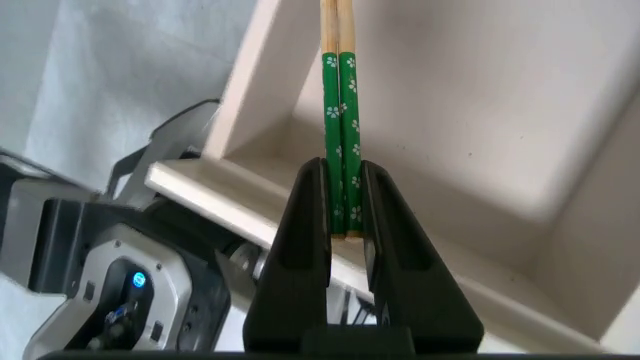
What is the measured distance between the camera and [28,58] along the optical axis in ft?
2.970

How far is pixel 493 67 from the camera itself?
32.6 centimetres

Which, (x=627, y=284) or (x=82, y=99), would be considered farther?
(x=82, y=99)

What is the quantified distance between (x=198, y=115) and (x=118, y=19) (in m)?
0.505

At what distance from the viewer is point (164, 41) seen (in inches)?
33.59

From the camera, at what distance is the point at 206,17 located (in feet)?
2.644

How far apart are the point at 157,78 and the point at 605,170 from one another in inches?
37.37

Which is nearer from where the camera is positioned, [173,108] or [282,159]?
[282,159]

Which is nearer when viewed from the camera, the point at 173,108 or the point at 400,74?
the point at 400,74

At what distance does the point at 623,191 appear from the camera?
26.2 cm

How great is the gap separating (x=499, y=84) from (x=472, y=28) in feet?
0.205

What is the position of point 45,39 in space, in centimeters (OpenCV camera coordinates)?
(-76.3, -38.9, 91.0)

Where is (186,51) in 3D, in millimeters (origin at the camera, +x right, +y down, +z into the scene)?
(-339, -327, 840)

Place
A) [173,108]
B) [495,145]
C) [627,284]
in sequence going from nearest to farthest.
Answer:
[627,284] → [495,145] → [173,108]

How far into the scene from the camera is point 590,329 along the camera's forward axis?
23.7cm

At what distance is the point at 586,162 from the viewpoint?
32.0cm

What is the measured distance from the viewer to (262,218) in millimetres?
228

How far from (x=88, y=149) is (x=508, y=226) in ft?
3.714

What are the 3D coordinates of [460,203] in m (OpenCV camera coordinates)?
(0.158, 0.028, 0.363)

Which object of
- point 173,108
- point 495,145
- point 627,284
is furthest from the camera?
point 173,108

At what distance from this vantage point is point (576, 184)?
326 millimetres

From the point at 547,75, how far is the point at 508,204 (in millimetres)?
134

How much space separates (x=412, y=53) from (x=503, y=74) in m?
0.092
